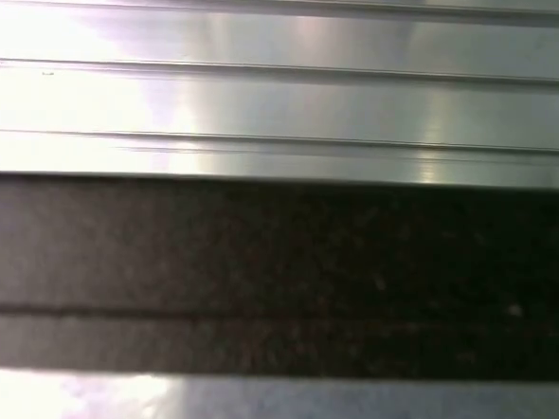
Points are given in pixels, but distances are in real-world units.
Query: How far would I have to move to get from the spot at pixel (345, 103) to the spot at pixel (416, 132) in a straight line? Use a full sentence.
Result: Going straight from the spot at pixel (345, 103) to the spot at pixel (416, 132) covers 4.3 cm.
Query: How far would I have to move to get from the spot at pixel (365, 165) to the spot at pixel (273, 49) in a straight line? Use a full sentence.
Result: Going straight from the spot at pixel (365, 165) to the spot at pixel (273, 49) covers 8.3 cm.
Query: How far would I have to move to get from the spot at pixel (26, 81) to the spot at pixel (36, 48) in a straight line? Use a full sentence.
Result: Going straight from the spot at pixel (26, 81) to the spot at pixel (36, 48) covers 1.9 cm.
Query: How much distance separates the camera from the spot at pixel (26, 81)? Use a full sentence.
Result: The z-distance from the camera to the spot at pixel (26, 81) is 21.5 cm.
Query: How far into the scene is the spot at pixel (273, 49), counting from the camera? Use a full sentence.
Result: The spot at pixel (273, 49) lies at roughly 21.2 cm from the camera.
